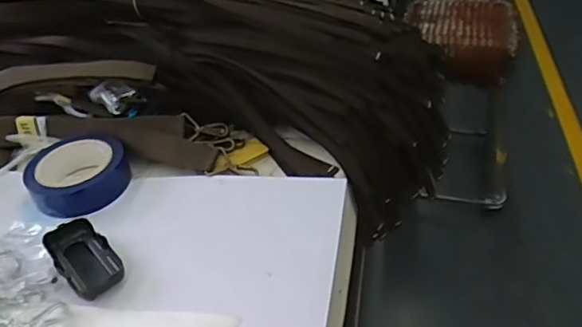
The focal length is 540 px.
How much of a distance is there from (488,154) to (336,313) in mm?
1276

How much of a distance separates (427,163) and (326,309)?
14.70 inches

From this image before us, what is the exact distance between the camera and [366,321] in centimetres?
126.6

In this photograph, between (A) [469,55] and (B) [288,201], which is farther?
(A) [469,55]

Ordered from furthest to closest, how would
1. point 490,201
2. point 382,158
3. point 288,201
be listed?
point 490,201, point 382,158, point 288,201

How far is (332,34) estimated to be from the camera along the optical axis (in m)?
0.708

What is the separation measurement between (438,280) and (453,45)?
66.8 cm

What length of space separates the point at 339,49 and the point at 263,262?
0.308 metres

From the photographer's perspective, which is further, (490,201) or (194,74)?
(490,201)

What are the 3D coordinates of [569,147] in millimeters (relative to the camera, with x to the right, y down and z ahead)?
(1037, -58, 2002)

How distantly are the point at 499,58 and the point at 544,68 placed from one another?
1252mm

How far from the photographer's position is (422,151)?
30.51 inches

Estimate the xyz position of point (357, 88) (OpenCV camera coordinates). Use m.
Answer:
(0.086, -0.098, 0.699)

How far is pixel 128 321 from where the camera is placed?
0.497m

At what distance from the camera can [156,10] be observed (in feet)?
2.425

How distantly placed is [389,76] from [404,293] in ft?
3.058

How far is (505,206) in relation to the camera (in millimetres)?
1719

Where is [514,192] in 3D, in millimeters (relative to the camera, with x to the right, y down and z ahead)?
(726, 95, 1747)

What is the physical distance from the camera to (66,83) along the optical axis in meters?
0.727

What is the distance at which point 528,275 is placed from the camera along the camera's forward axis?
1.326 m

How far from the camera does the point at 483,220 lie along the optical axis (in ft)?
5.532

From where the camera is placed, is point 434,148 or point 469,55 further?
point 469,55

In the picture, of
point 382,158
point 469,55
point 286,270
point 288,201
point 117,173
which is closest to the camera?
point 286,270
